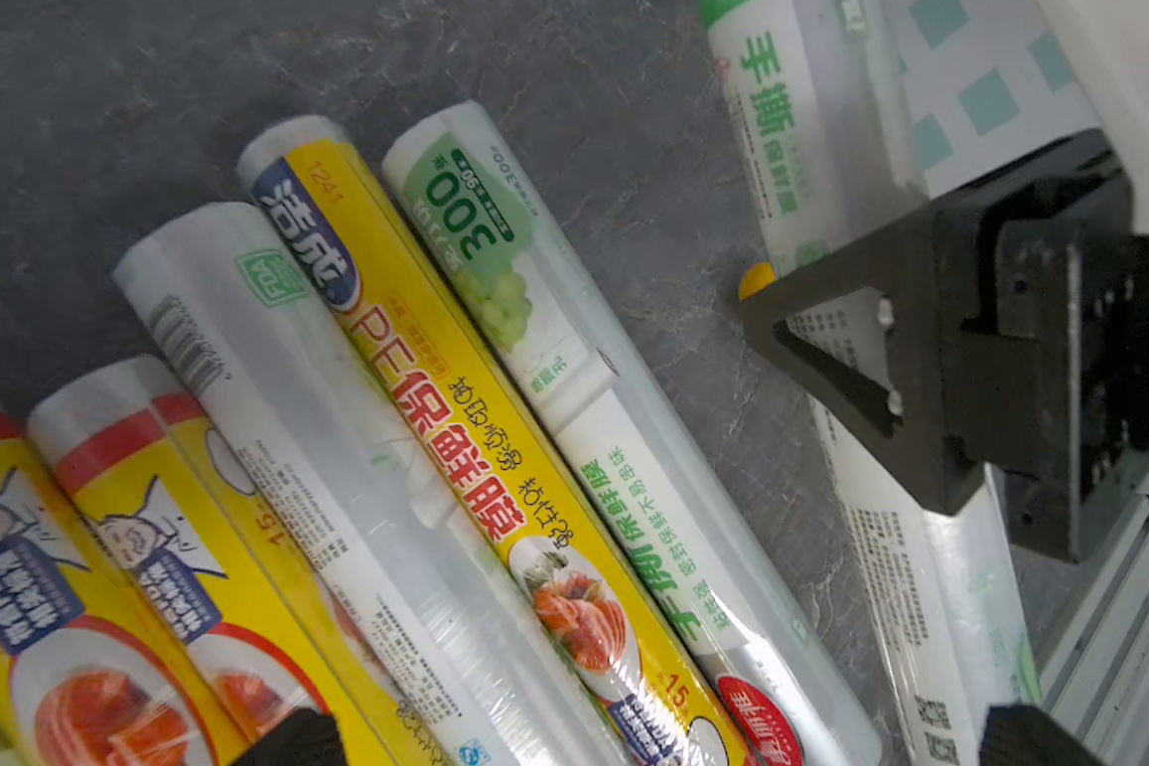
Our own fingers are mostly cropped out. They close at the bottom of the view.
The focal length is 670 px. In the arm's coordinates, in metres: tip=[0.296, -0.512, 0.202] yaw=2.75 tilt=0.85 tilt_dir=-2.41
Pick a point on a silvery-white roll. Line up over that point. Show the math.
Silvery-white roll: pixel (256, 348)
Going straight down, the gripper lands at: (464, 653)
Gap right in the image ≈ -0.070 m
Gap up in the image ≈ 0.087 m
Image right, in the arm's axes = (cos(yaw), sin(yaw)) = (cos(2.75), sin(2.75)) = (-0.924, 0.382)
Image up, in the arm's axes = (-sin(yaw), cos(yaw)) = (-0.382, -0.924)
Move = gap right × image right + gap up × image up = -0.070 × (-0.924, 0.382) + 0.087 × (-0.382, -0.924) = (0.031, -0.107) m
New position = tip + move = (0.296, -0.512) + (0.031, -0.107) = (0.327, -0.619) m
Distance to move = √(0.031² + (-0.107)²) = 0.111 m
Lined up before the move (within 0.02 m)? 0.111 ≥ 0.02, so no
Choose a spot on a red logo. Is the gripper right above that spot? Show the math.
Red logo: pixel (766, 728)
Going straight down, the gripper lands at: (464, 653)
Gap right in the image ≈ 0.122 m
Gap up in the image ≈ -0.033 m
Image right, in the arm's axes = (cos(yaw), sin(yaw)) = (cos(2.75), sin(2.75)) = (-0.924, 0.382)
Image up, in the arm's axes = (-sin(yaw), cos(yaw)) = (-0.382, -0.924)
Move = gap right × image right + gap up × image up = 0.122 × (-0.924, 0.382) + (-0.033) × (-0.382, -0.924) = (-0.100, 0.077) m
New position = tip + move = (0.296, -0.512) + (-0.100, 0.077) = (0.196, -0.435) m
Distance to move = √((-0.100)² + 0.077²) = 0.126 m
Lined up (within 0.02 m)? 0.126 ≥ 0.02, so no
